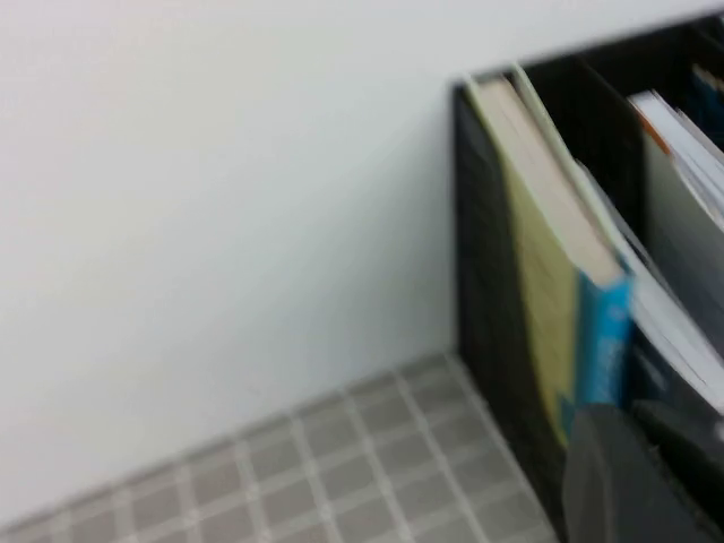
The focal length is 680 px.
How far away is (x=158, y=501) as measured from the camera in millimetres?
543

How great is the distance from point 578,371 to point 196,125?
0.834ft

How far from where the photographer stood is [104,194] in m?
0.394

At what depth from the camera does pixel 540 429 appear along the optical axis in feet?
1.527

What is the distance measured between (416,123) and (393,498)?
0.923 ft

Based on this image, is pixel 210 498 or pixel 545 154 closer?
pixel 545 154

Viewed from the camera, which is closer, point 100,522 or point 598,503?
point 598,503

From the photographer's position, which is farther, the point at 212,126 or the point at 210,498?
the point at 210,498

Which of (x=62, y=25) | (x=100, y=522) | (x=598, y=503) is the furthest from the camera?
(x=100, y=522)

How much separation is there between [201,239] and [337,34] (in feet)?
0.507

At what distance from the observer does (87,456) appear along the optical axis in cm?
52.7

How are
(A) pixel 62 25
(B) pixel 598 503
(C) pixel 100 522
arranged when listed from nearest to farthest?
(B) pixel 598 503
(A) pixel 62 25
(C) pixel 100 522

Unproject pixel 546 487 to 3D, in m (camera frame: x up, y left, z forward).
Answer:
(-0.146, -0.134, 0.486)

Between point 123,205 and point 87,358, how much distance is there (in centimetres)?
12.5

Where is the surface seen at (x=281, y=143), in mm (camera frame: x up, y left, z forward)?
(84, 47, 418)

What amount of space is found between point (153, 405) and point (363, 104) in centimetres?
27.6

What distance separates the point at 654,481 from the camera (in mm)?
84

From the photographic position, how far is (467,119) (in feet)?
1.429

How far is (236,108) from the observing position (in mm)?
391

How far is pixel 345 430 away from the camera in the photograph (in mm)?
574

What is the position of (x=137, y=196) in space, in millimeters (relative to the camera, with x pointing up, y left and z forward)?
(50, 129, 403)

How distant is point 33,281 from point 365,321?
9.89 inches

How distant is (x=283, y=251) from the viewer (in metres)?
0.477
